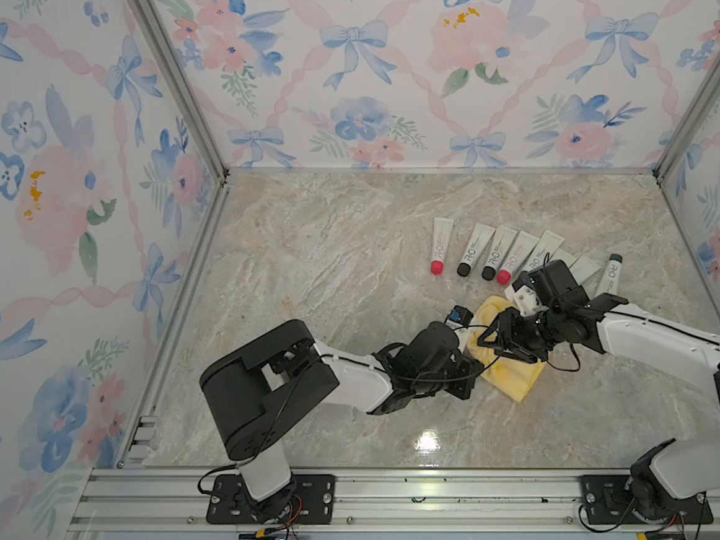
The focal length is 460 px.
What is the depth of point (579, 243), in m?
1.092
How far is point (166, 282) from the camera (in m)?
1.023
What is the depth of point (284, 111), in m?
1.125
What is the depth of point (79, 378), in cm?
74.9
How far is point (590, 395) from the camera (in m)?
0.869
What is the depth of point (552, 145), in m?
1.216
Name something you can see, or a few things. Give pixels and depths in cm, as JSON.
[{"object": "black cap toothpaste tube", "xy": [503, 237], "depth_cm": 108.5}, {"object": "aluminium front rail", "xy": [541, 508], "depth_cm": 77.2}]
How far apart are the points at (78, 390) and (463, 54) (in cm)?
94.5
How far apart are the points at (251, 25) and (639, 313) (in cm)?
89.1
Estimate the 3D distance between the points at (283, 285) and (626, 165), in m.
0.948
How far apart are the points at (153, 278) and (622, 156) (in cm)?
116.9
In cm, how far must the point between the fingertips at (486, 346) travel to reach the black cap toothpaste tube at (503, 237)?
30.1
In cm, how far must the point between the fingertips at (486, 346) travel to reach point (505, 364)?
4.8
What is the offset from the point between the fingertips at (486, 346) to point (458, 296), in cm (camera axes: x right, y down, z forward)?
-4.0, -7.1, 13.2
